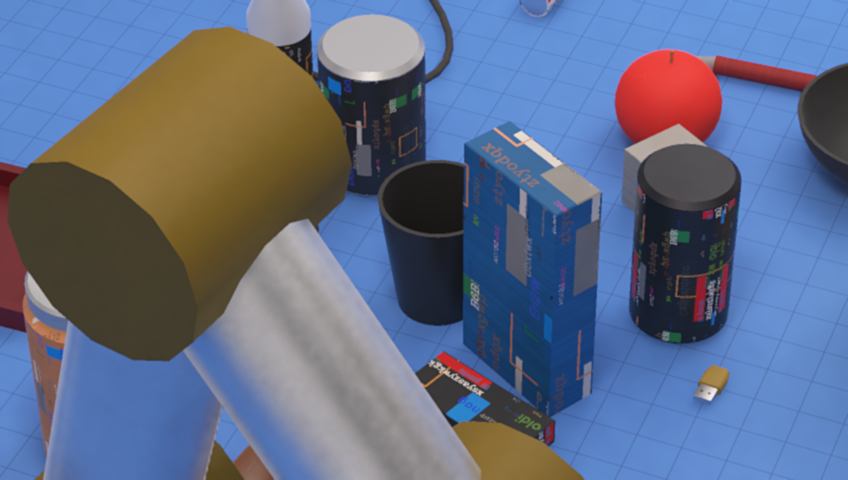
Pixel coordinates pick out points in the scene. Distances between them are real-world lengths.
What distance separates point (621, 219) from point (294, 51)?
262 mm

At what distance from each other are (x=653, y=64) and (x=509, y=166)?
0.914 ft

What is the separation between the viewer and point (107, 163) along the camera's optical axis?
1.086 m

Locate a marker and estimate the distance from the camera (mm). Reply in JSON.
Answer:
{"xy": [758, 72], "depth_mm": 1830}

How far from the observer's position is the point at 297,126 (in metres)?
1.137

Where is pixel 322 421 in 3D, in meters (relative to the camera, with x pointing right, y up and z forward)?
(-0.047, -0.083, 1.139)

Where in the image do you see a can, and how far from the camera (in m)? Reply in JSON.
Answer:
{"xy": [684, 242], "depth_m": 1.566}

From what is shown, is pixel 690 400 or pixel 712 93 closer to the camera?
pixel 690 400

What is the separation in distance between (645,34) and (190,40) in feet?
2.539

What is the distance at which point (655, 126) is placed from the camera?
1.735m

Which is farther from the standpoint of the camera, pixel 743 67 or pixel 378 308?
pixel 743 67

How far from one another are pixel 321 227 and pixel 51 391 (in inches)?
11.68

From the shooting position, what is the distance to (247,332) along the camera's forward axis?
1128mm

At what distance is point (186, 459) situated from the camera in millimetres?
1258

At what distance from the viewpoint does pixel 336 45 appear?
169.4 cm

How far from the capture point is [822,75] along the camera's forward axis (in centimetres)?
177.0

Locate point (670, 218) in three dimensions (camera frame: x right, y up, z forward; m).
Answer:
(0.155, 0.013, 1.556)

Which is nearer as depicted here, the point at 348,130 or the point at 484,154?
the point at 484,154

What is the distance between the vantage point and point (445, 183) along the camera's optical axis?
1.641 m
